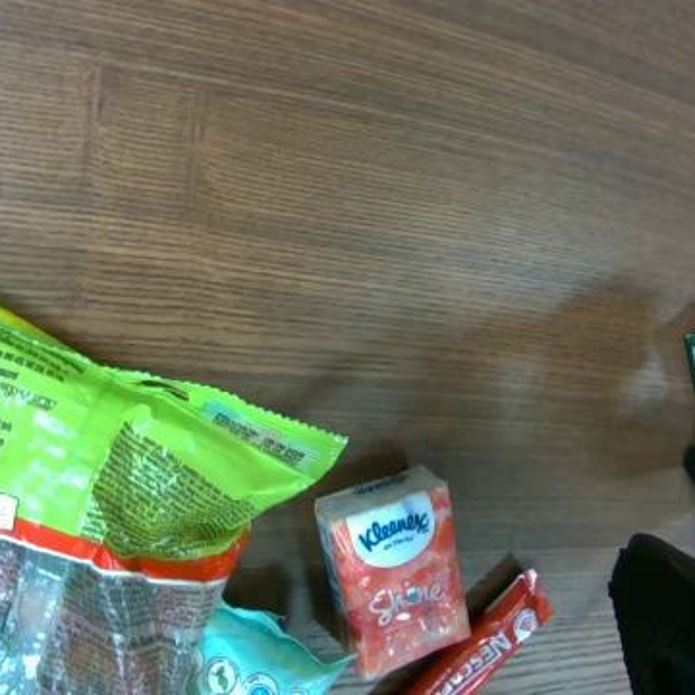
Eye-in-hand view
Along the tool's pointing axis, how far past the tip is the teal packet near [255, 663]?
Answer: It's 8.5cm.
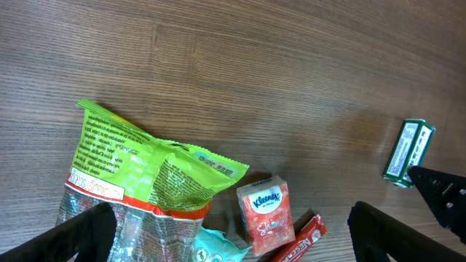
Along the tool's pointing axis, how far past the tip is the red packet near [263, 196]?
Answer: It's 11.8cm.
